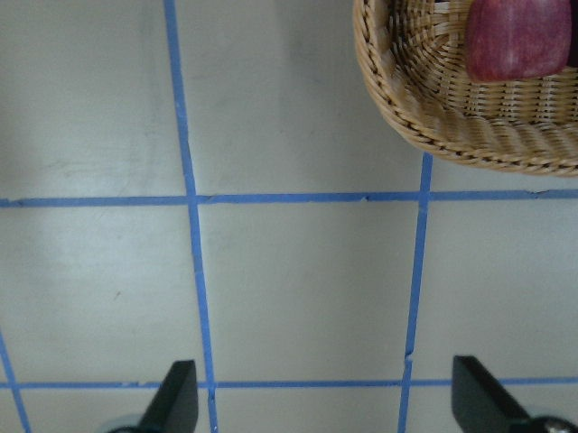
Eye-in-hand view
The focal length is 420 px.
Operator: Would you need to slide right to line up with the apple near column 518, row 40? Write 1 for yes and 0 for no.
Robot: 1
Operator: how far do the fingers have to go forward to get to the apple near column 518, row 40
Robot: 18.4 centimetres
